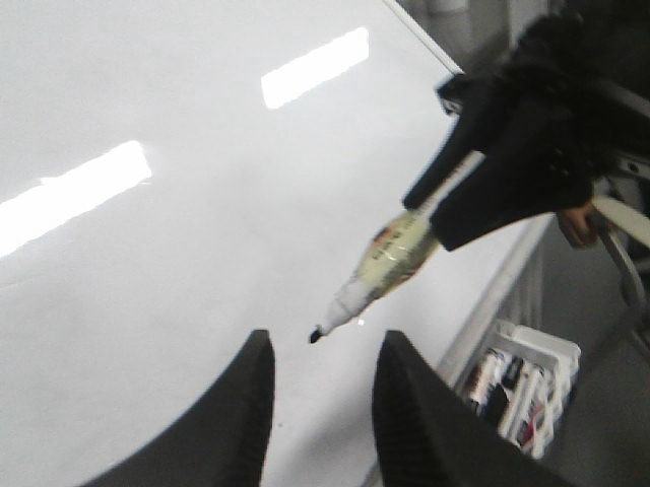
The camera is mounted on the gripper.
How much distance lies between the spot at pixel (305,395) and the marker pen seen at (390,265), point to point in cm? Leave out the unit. 13.9
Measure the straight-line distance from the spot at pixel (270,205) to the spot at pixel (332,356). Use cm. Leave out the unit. 12.3
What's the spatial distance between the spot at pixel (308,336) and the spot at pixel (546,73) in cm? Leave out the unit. 22.3
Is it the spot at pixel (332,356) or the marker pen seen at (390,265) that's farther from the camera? spot at pixel (332,356)
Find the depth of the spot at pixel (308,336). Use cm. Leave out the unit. 35.1
